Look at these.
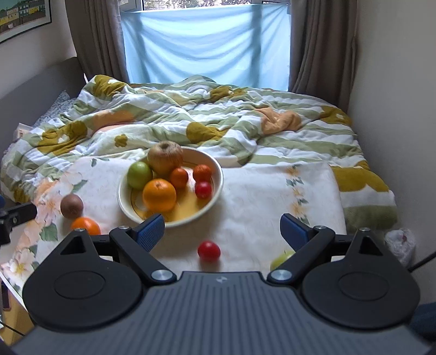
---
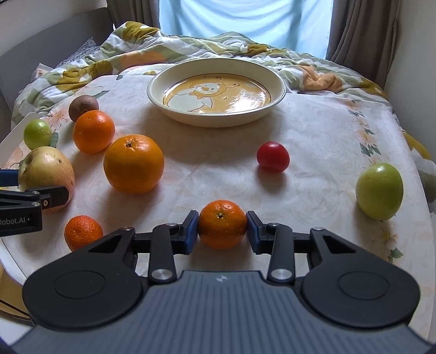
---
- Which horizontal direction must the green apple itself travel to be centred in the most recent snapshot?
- left
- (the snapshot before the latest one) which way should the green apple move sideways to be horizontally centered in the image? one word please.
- right
